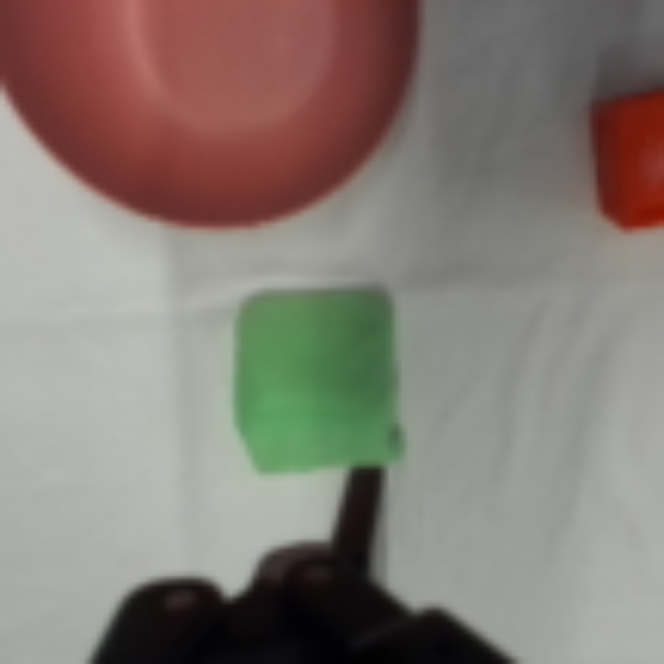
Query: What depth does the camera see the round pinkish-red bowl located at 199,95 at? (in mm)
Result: That's 379 millimeters.
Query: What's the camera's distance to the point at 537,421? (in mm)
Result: The depth is 396 millimeters.
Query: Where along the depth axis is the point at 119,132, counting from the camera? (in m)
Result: Depth: 0.363 meters.
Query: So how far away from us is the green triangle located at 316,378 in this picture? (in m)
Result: Approximately 0.367 meters.
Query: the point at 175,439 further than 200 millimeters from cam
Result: Yes.
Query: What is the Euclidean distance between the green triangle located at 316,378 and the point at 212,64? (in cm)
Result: My estimate is 15.6 centimeters.
